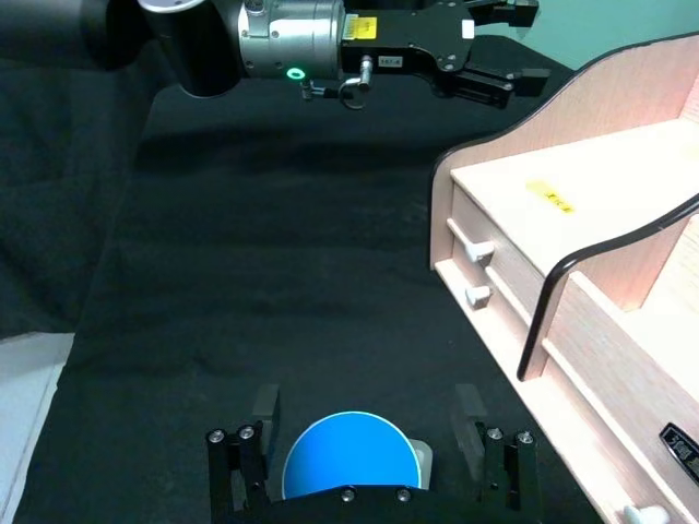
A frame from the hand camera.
| nearer the camera, the surface at <603, 59> or the surface at <530, 462> | the surface at <530, 462> |
| est. distance the surface at <246, 155> to the surface at <170, 159> | 9.0 centimeters |
| depth at the surface at <246, 155> | 48.9 centimeters |
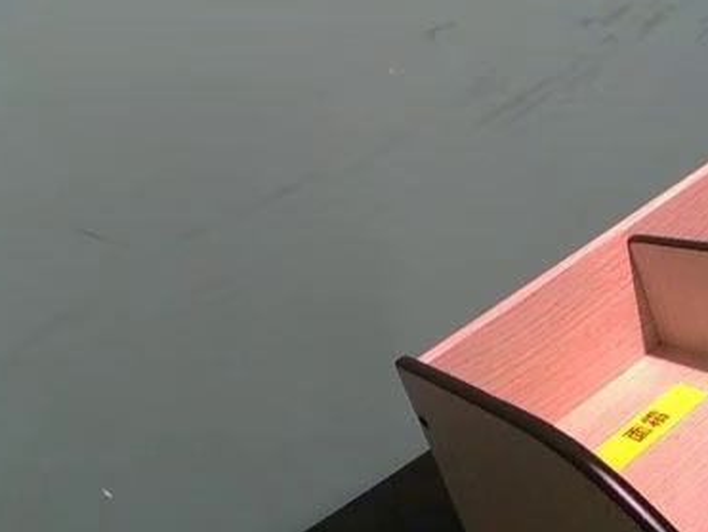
| est. distance the surface at <302, 40> to the surface at <254, 142> | 5.7 centimeters |
| depth at the surface at <254, 142> | 38.1 centimeters |
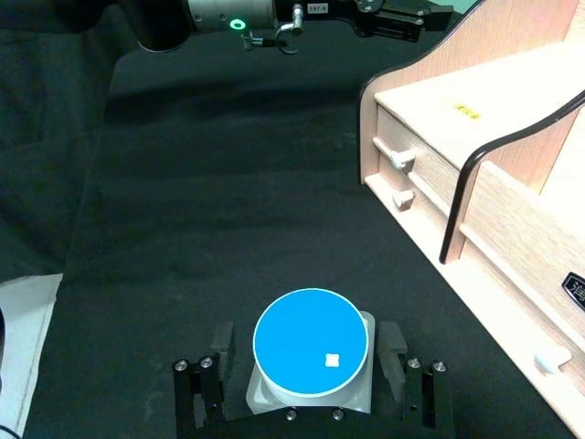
| est. distance the surface at <195, 316> to the surface at <569, 317> | 21.4 centimeters |
| depth at the surface at <67, 180> | 86.8 centimeters |
